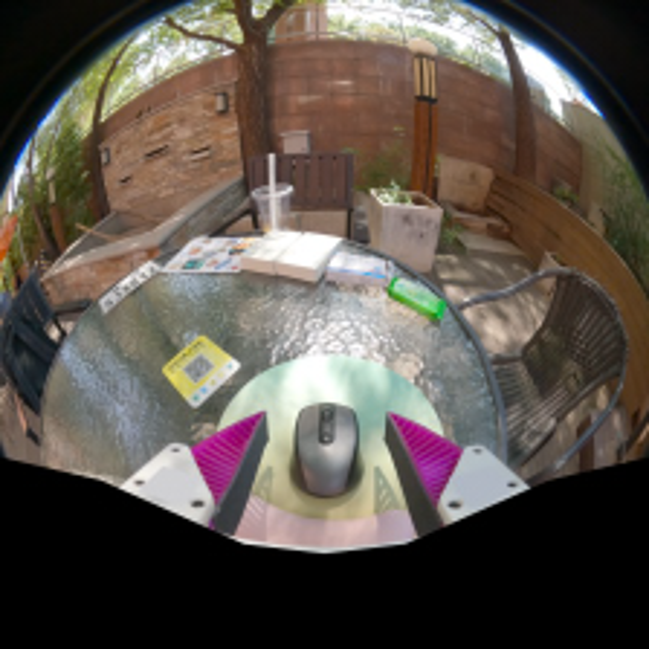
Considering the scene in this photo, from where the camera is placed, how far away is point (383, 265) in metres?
0.427

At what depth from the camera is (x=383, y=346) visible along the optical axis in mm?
315

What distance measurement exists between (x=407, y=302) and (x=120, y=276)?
2177 mm

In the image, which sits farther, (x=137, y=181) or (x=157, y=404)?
(x=137, y=181)

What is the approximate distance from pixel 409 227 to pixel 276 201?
131.9 cm

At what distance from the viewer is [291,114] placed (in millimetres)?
2310

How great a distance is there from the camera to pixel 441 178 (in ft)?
8.569

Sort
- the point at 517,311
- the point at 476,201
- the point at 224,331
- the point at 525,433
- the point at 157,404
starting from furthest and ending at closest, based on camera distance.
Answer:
the point at 476,201, the point at 517,311, the point at 525,433, the point at 224,331, the point at 157,404

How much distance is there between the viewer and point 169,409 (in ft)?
0.808

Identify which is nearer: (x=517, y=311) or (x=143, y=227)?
(x=517, y=311)

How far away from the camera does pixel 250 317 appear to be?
0.359 meters

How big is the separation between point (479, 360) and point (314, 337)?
0.742 ft

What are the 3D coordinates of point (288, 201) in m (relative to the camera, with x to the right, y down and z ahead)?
(-0.078, -0.260, 0.492)

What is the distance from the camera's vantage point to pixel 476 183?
100.45 inches

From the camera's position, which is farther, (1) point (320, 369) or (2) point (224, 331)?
(2) point (224, 331)

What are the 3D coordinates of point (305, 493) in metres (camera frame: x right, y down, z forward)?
(-0.017, 0.149, 0.185)

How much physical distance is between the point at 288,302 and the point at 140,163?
399.7 cm

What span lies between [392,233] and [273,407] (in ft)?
5.129

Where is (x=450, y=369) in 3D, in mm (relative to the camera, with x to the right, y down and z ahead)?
(156, 57, 285)

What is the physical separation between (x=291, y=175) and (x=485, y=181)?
3032 mm

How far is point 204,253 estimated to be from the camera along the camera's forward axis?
0.511m

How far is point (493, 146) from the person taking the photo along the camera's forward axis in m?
2.177

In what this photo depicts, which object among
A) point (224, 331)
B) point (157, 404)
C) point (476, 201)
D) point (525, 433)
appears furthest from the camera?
point (476, 201)
